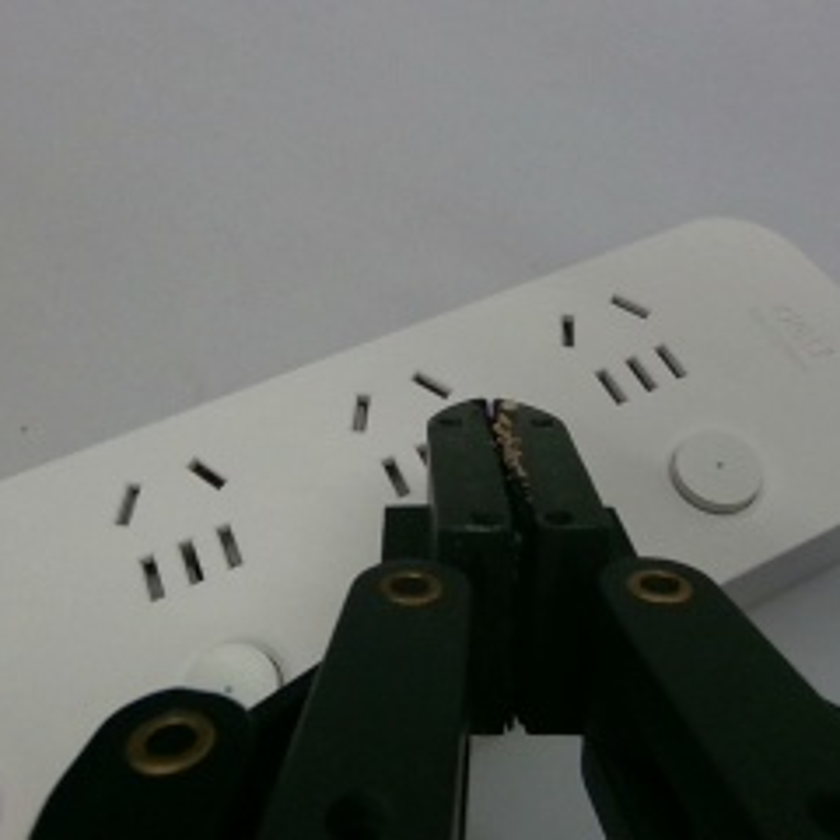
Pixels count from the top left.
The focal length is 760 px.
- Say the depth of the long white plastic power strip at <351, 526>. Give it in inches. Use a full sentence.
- The long white plastic power strip at <351, 526> is at a depth of 4.7 inches.
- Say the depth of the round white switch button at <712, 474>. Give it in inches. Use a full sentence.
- The round white switch button at <712, 474> is at a depth of 4.8 inches.
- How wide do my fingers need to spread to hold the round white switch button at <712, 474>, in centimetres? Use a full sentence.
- The round white switch button at <712, 474> measures 1.4 centimetres across.
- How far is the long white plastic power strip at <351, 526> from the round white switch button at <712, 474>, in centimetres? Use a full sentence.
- The direct distance between the long white plastic power strip at <351, 526> and the round white switch button at <712, 474> works out to 5.8 centimetres.
